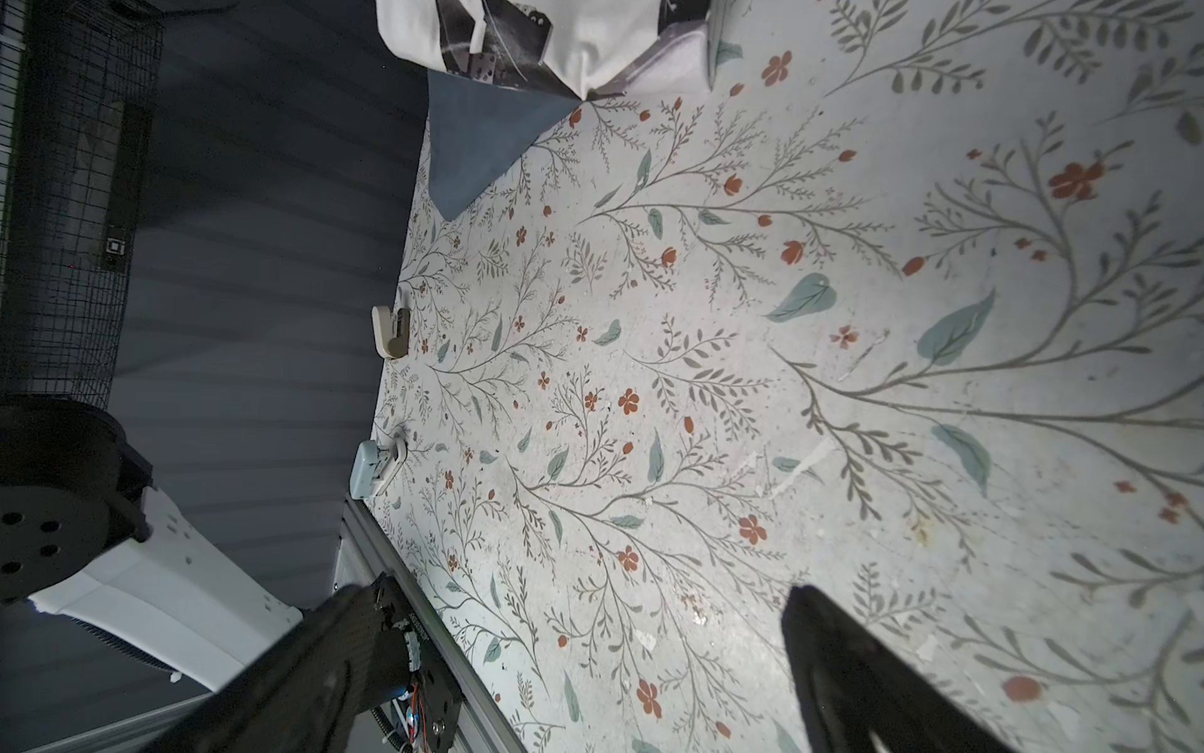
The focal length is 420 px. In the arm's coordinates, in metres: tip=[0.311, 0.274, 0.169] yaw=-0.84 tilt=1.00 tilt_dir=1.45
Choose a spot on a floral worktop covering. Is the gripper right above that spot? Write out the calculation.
Floral worktop covering: pixel (804, 331)
Where the gripper would land: (809, 529)
Gap right in the image ≈ 0.009 m
Gap up in the image ≈ 0.090 m
Image right, in the arm's axes = (cos(yaw), sin(yaw)) = (cos(-0.84), sin(-0.84)) = (0.667, -0.745)
Image up, in the arm's axes = (-sin(yaw), cos(yaw)) = (0.745, 0.667)
Move = gap right × image right + gap up × image up = 0.009 × (0.667, -0.745) + 0.090 × (0.745, 0.667) = (0.073, 0.053) m
New position = tip + move = (0.311, 0.274) + (0.073, 0.053) = (0.384, 0.327) m
Distance to move = √(0.073² + 0.053²) = 0.090 m
Lined up (within 0.02 m)? 0.090 ≥ 0.02, so no
